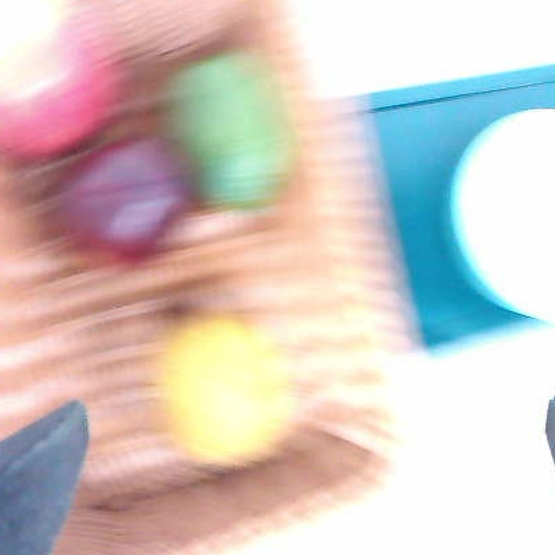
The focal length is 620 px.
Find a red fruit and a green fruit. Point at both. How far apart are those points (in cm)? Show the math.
Red fruit: at (126, 190), depth ≈ 28.7 cm
Green fruit: at (229, 122), depth ≈ 30.7 cm
Gap in the image plane ≈ 5.8 cm
Depth gap = 30.7 - 28.7 = 2.0 cm
Distance = sqrt(gap in the image plane^2 + depth gap^2) = sqrt(5.8^2 + 2.0^2) = 6.1 cm
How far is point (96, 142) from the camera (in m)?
0.336
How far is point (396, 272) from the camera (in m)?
0.374
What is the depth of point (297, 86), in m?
0.318
